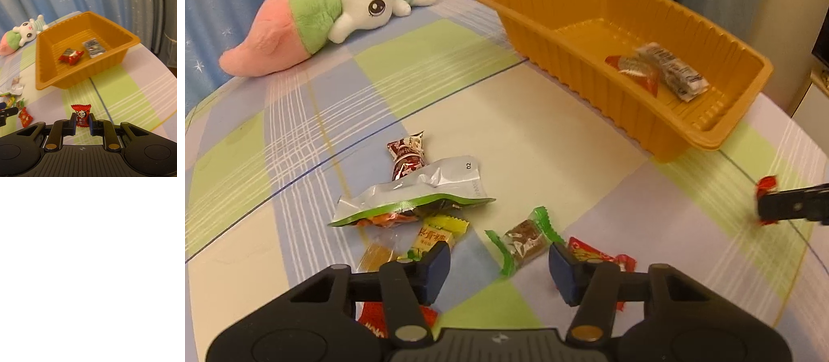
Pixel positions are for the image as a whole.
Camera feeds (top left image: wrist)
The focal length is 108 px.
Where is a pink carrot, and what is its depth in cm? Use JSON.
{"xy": [18, 36], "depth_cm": 44.9}
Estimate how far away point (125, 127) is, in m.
0.078
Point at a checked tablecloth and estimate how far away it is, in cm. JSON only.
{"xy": [132, 94], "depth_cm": 18.4}
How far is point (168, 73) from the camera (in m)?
0.176
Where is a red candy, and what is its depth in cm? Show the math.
Position in the image: (81, 114)
Opposite edges: (81, 104), (81, 127)
Apparent size = 127 − 104 = 23 px
Real size ≈ 3.1 cm
Distance from the camera = focal length × real size ÷ apparent size = 108 × 3.1 ÷ 23 = 14.6 cm
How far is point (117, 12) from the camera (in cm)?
65.2
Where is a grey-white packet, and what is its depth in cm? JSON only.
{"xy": [94, 48], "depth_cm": 25.1}
